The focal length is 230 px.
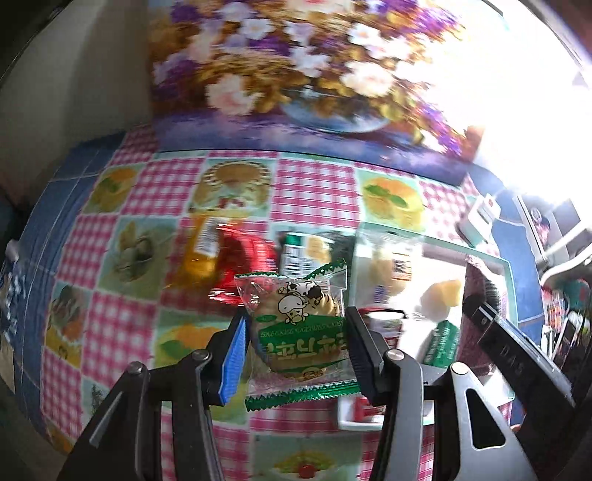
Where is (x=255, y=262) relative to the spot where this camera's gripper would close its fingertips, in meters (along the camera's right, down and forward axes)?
(-0.038, -0.027, 0.090)

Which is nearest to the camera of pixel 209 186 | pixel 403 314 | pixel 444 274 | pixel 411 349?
pixel 403 314

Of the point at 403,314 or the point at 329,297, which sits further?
the point at 403,314

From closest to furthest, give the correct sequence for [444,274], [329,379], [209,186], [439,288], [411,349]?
[329,379], [411,349], [439,288], [444,274], [209,186]

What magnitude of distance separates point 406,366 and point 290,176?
30.8 cm

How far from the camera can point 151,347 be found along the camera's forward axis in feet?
0.687

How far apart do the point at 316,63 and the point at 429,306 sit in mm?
365

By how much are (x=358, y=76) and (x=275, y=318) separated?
13.13 inches

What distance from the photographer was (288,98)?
0.281 meters

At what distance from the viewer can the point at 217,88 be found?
265 millimetres

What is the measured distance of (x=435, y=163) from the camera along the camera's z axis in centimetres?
33.3

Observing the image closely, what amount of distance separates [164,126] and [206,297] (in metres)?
0.311

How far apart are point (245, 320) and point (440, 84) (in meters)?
0.406

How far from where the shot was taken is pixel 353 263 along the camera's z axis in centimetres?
24.0

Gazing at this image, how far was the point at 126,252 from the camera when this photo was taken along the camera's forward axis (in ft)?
0.843

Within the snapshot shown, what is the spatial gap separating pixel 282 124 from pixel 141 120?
366 mm

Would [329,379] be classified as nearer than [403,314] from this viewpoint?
Yes

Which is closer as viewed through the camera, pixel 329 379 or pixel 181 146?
pixel 329 379

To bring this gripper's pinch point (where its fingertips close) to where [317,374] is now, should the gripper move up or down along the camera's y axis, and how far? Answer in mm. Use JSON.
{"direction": "down", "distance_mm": 26}

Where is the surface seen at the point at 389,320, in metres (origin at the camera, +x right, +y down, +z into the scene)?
(0.092, 0.065, 0.201)

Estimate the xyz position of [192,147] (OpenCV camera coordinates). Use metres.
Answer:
(-0.183, -0.190, 0.342)

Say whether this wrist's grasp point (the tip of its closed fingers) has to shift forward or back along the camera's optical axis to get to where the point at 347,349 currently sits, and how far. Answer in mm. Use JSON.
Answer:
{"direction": "back", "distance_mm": 26}

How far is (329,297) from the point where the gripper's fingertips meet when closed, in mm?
26

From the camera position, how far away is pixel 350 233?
29.1cm

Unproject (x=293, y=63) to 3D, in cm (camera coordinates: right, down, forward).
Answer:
(-0.3, -26.9, 23.6)

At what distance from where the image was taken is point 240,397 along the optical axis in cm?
19.7

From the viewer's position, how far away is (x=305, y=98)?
0.280 m
